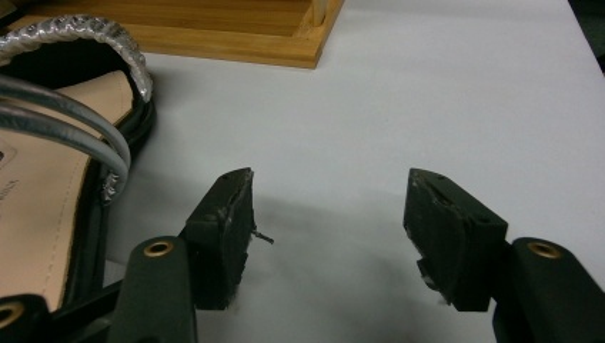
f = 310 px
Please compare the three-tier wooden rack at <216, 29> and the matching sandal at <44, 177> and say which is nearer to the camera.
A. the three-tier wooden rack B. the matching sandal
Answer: B.
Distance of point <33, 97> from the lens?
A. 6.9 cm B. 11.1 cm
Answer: A.
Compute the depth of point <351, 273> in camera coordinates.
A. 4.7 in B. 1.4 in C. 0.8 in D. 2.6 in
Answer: A.
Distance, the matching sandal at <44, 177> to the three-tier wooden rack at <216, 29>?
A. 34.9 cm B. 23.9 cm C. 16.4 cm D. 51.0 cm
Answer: C.
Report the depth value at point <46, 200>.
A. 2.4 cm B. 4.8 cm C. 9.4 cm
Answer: C.
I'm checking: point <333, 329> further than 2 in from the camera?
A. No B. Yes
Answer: B.
